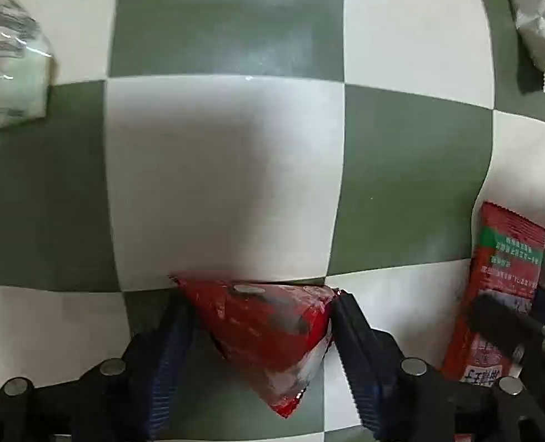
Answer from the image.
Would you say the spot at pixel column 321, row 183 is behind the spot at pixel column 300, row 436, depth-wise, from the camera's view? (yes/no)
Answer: No
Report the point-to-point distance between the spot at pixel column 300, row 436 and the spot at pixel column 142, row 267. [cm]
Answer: The spot at pixel column 300, row 436 and the spot at pixel column 142, row 267 sit about 10.1 cm from each other.
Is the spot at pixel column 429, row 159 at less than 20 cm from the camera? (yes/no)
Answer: Yes
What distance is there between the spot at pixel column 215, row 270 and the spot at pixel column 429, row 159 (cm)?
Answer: The straight-line distance between the spot at pixel column 215, row 270 and the spot at pixel column 429, row 159 is 8.4 cm.
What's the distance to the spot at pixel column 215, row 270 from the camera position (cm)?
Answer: As far as I can tell, the spot at pixel column 215, row 270 is 10.6 cm from the camera.
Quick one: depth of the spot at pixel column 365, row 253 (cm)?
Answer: The camera is separated from the spot at pixel column 365, row 253 by 11.6 cm.
